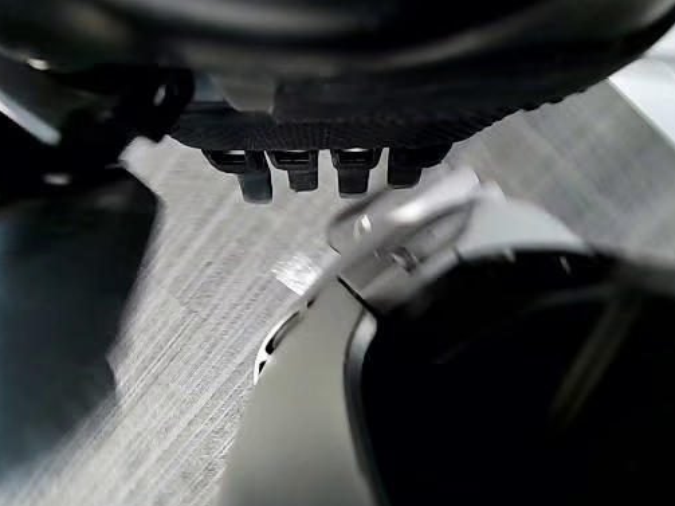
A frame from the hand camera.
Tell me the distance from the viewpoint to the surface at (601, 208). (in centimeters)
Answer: 60.7
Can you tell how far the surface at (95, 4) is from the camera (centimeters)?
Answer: 3.7
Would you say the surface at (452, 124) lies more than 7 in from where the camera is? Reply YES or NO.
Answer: NO
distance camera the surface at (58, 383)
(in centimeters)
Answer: 8.4
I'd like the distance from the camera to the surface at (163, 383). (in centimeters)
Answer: 67.8
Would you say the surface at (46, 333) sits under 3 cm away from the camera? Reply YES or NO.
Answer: NO
